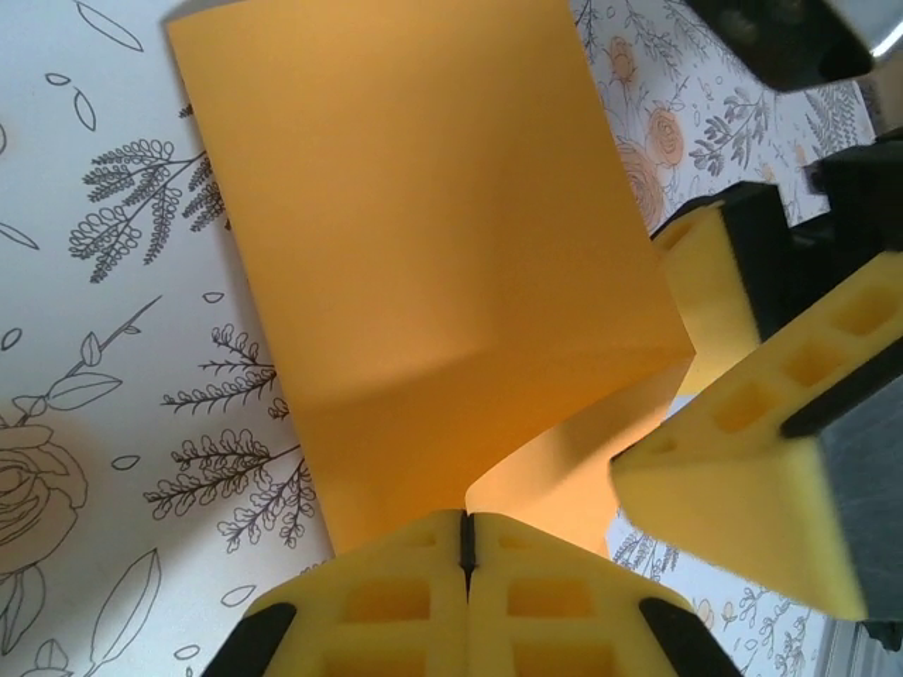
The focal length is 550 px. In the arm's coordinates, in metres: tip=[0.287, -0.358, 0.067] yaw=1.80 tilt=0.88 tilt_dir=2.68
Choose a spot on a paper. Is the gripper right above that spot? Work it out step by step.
Paper: at (425, 240)
Going straight down, the gripper lands at: (360, 517)
Error right in the picture ~ 0.007 m
Error up in the picture ~ 0.063 m
Picture right, in the arm's axes = (cos(yaw), sin(yaw)) = (cos(1.80), sin(1.80)) = (-0.227, 0.974)
Picture up, in the arm's axes = (-sin(yaw), cos(yaw)) = (-0.974, -0.227)
Move = error right * picture right + error up * picture up = 0.007 * (-0.227, 0.974) + 0.063 * (-0.974, -0.227) = (-0.063, -0.007) m
New position = tip + move = (0.287, -0.358) + (-0.063, -0.007) = (0.224, -0.365) m
Length of the move = sqrt((-0.063)**2 + (-0.007)**2) = 0.063 m
Lined up (within 0.02 m)? 0.063 >= 0.02, so no
